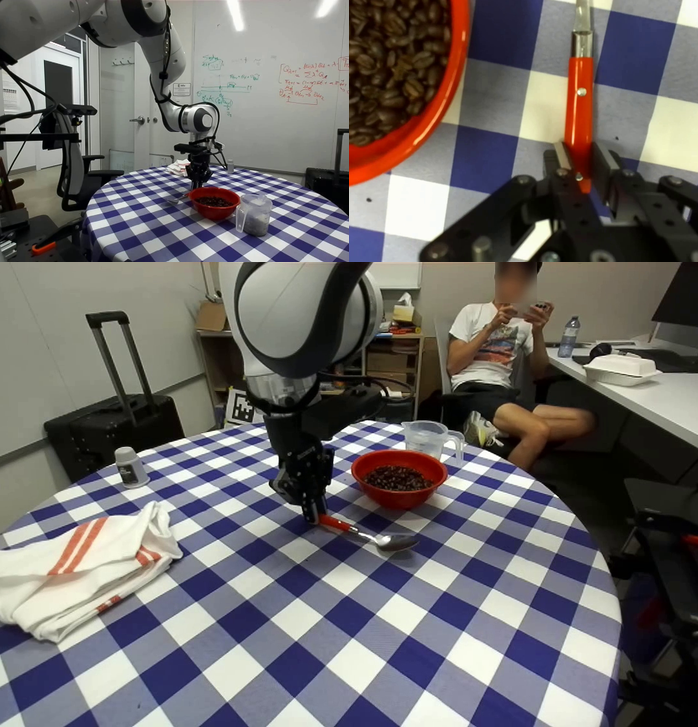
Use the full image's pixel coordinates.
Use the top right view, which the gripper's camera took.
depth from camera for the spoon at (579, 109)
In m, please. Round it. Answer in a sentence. From the lens, the spoon at (579, 109) is about 0.16 m away.
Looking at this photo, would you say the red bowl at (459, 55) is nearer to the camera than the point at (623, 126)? Yes
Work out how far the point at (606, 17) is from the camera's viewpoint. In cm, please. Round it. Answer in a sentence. From the lens, the point at (606, 17) is about 16 cm away.
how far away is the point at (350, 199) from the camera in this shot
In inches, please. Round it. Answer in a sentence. The point at (350, 199) is at a depth of 7 in.
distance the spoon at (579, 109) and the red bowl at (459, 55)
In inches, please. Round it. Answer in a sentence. The Euclidean distance from the spoon at (579, 109) to the red bowl at (459, 55) measures 3 in.
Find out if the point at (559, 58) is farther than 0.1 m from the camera Yes
